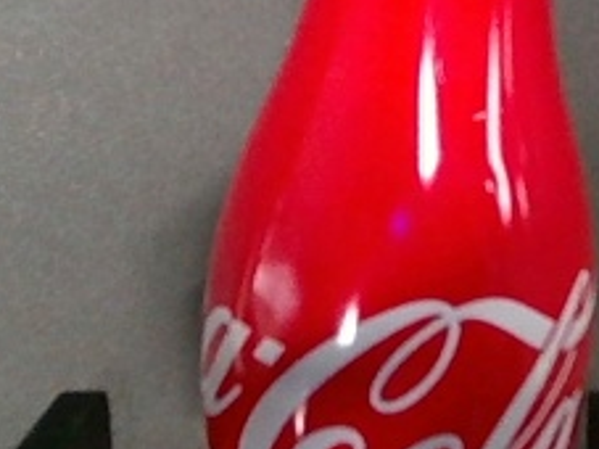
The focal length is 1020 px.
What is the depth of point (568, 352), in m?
0.121
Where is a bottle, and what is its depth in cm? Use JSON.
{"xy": [397, 342], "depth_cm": 11.1}
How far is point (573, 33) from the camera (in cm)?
15.3
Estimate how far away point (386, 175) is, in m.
0.113
